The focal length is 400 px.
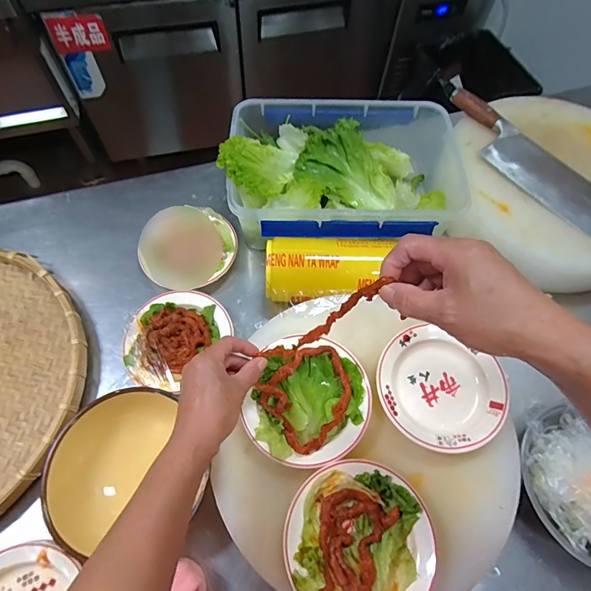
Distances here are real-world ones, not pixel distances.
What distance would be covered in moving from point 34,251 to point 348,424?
565mm

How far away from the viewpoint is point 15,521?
1.656 ft

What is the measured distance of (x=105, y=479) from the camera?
47.1 cm

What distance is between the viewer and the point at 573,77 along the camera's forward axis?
1434 millimetres

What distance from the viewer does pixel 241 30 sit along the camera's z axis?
3.794 feet

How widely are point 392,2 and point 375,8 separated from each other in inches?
6.24

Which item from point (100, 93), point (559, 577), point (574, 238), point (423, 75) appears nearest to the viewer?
point (559, 577)

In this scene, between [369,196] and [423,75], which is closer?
[369,196]

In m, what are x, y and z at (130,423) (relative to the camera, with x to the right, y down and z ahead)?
(-0.209, 0.162, 0.508)

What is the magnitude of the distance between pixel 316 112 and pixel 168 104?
1307mm

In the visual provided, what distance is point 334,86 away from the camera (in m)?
1.861

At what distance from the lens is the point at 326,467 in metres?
0.447

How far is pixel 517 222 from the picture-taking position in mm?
637

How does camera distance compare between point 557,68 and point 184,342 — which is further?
point 557,68

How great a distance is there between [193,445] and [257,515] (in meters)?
0.161

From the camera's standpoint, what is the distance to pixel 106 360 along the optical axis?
1.939ft

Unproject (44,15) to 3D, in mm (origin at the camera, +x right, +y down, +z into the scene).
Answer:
(-615, -688, 985)

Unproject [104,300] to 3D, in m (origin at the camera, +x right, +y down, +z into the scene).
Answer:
(-0.301, 0.008, 0.633)

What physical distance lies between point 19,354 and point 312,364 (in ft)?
1.416

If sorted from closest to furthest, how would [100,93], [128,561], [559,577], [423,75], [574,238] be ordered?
1. [128,561]
2. [559,577]
3. [574,238]
4. [100,93]
5. [423,75]

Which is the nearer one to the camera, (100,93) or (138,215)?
(138,215)

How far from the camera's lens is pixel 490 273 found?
257 millimetres

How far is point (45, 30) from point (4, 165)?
27.05 inches
